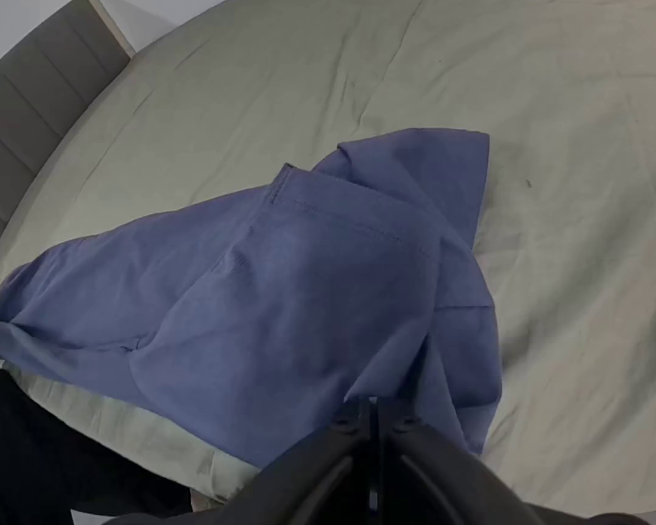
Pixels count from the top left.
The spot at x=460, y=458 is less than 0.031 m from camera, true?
nope

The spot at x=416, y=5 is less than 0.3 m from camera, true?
nope

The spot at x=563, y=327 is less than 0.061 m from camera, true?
nope

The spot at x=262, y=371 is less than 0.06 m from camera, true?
nope

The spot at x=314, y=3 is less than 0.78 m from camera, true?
yep

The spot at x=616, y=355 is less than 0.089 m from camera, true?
nope

